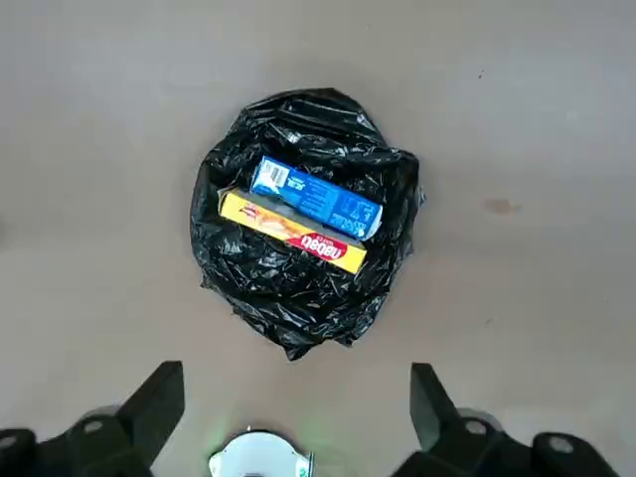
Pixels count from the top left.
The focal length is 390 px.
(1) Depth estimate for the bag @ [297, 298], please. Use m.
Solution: 0.62
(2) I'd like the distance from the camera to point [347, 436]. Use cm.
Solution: 73
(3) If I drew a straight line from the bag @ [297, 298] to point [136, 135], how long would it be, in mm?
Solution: 340
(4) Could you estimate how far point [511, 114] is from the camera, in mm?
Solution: 557
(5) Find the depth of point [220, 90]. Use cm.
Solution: 53
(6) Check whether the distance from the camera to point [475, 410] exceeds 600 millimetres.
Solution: Yes.
